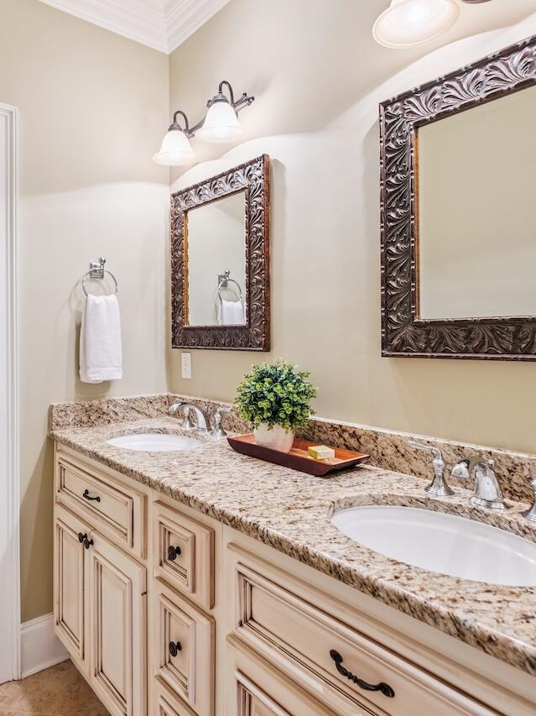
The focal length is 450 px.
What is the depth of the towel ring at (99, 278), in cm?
179.5
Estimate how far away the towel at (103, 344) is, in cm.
178.7
